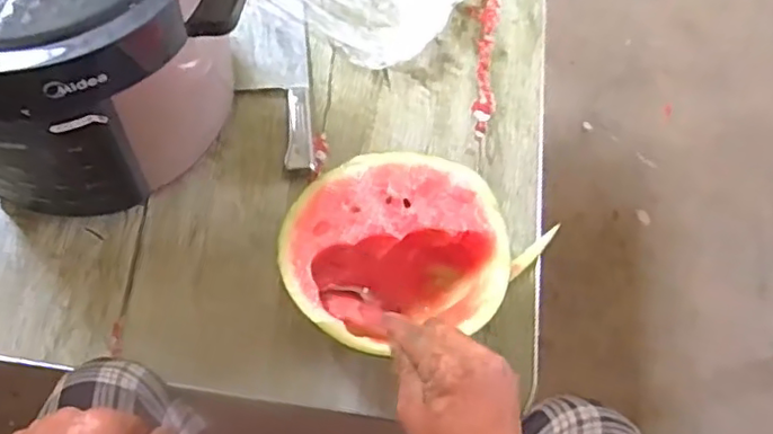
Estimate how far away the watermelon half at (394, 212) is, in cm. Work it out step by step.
Edges: (276, 260), (511, 260)
Real size: about 20.0 cm
Apparent size = 511 - 276 = 235 px
Focal length: about 670 px
Distance from the camera = focal length * real size / apparent size = 670 * 20.0 / 235 = 57.0 cm
